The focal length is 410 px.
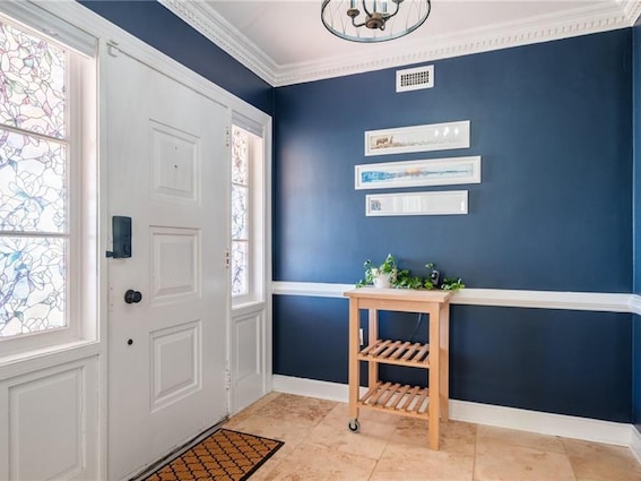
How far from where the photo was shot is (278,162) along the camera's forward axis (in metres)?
3.35

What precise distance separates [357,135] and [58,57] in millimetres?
1953

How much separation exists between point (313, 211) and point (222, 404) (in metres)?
1.55

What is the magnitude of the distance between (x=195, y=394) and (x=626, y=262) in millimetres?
2731

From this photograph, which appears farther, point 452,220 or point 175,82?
point 452,220

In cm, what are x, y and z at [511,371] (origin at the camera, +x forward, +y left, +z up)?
(270, -125, -86)

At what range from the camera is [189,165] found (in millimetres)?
2408

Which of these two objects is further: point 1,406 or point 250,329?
point 250,329

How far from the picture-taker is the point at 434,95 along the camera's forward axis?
2.89 metres

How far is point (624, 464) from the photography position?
7.38 ft

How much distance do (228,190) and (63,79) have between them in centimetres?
115

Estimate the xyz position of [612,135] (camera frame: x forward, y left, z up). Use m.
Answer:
(2.51, -1.77, 0.64)

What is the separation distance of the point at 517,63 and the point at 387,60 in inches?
34.2

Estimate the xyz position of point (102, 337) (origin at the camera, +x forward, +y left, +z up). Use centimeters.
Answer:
(186, 101, -45)

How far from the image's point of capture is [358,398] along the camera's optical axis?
271cm

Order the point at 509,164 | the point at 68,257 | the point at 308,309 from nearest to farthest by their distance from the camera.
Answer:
the point at 68,257, the point at 509,164, the point at 308,309

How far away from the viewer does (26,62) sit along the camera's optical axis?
164 centimetres

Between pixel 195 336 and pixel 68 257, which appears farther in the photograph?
pixel 195 336

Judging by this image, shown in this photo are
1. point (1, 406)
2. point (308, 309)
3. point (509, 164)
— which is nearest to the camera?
point (1, 406)

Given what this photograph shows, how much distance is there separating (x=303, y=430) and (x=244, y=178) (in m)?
1.85

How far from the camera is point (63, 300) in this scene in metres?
1.81

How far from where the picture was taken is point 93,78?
1.85m

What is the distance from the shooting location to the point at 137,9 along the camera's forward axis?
6.73 feet
